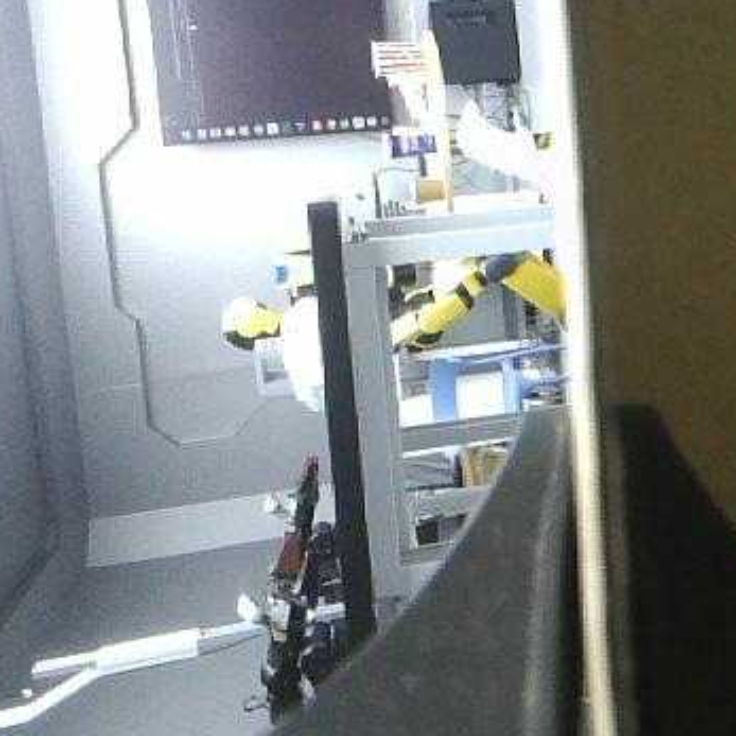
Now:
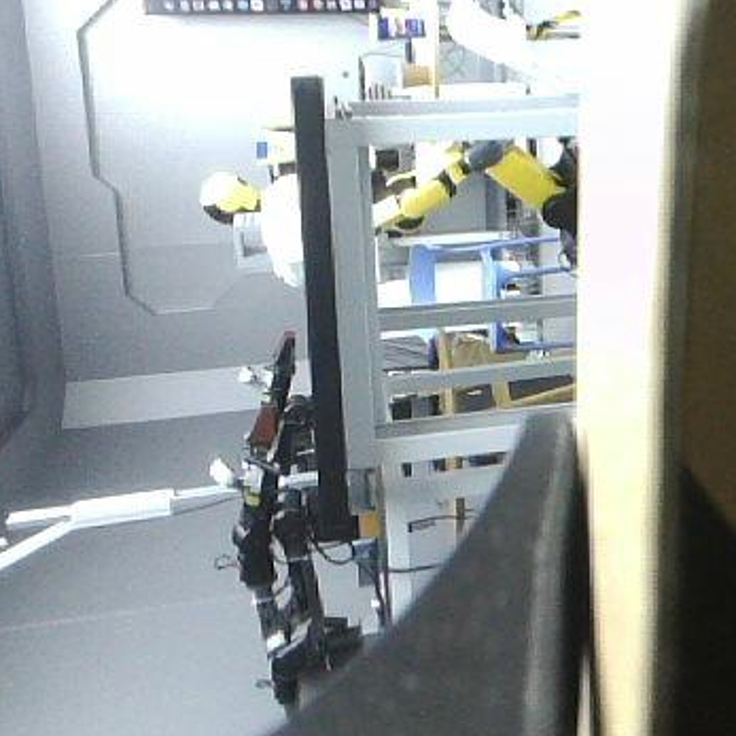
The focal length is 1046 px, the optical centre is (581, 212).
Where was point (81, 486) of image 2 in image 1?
[107, 630]
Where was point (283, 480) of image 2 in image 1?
[310, 613]
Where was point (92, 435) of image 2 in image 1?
[117, 574]
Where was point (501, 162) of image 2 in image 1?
[517, 271]
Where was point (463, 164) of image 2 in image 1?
[479, 275]
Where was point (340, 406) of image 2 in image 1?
[365, 532]
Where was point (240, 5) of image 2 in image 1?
[256, 130]
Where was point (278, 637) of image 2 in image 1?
out of view
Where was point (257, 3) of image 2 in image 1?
[273, 127]
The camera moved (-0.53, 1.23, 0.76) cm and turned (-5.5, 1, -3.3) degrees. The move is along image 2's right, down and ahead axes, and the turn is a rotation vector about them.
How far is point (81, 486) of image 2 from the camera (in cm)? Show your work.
In image 1: (107, 630)
Lens distortion: small
Corrected for the turn = (107, 630) rotated by (5.5, -1, 3.3) degrees = (80, 493)
Parallax in y = 493 - 486 = 7 px, too small to triangulate
Depth ≈ 538.0 cm
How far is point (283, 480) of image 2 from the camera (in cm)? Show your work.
In image 1: (310, 613)
Lens distortion: small
Corrected for the turn = (310, 613) rotated by (5.5, -1, 3.3) degrees = (280, 487)
Parallax in y = 487 - 480 = 7 px, too small to triangulate
Depth ≈ 213.4 cm
